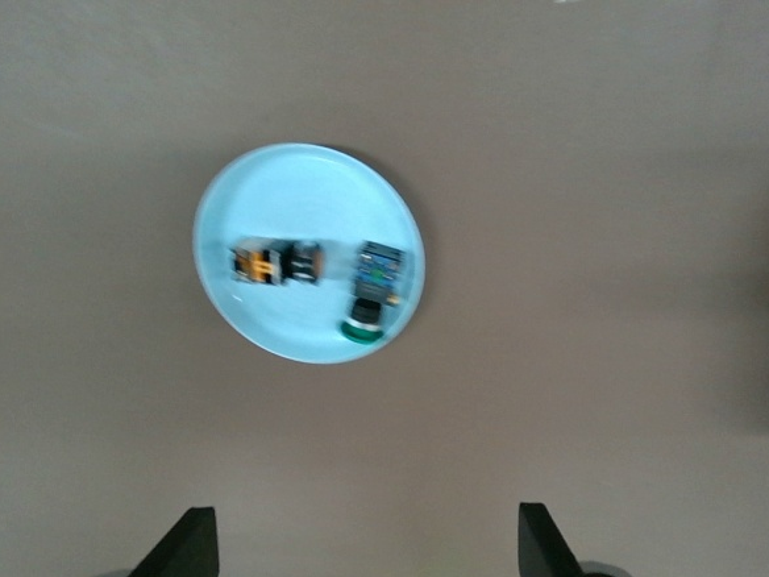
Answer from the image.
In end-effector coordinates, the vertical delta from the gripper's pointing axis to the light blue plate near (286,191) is 14 cm up.
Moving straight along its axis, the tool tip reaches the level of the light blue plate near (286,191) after 25 cm.
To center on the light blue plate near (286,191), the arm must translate left.
